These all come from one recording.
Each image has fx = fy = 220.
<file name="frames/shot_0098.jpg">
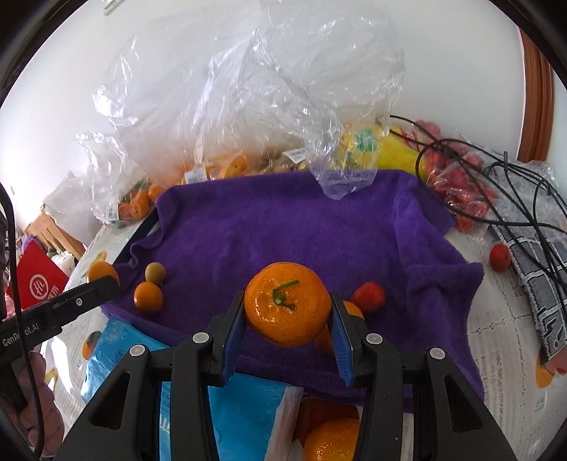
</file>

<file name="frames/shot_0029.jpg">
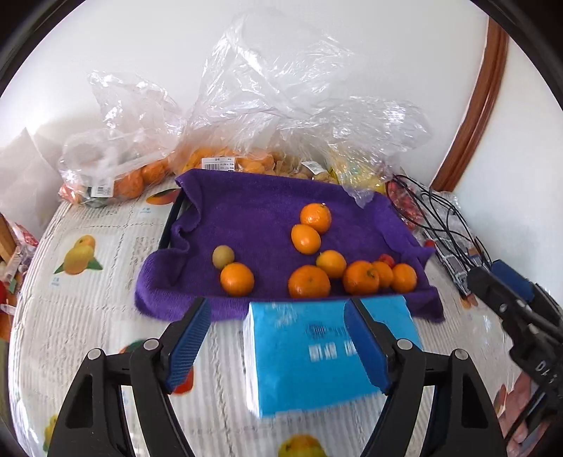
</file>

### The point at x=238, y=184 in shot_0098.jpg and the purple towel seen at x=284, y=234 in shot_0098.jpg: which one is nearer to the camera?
purple towel seen at x=284, y=234 in shot_0098.jpg

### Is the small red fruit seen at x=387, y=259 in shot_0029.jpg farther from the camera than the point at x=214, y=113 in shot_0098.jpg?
Yes

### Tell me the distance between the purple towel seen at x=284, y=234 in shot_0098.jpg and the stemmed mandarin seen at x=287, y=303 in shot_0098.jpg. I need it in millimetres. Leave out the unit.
136

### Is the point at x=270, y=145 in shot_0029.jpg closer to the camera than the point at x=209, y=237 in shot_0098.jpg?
No

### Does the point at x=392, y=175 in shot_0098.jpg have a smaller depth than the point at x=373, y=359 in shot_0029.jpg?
No

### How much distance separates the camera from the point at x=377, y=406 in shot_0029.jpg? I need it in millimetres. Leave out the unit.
158

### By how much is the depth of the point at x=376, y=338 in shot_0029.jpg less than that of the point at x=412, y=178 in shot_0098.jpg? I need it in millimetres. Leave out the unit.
116

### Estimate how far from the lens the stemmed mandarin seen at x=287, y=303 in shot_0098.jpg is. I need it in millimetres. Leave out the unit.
94

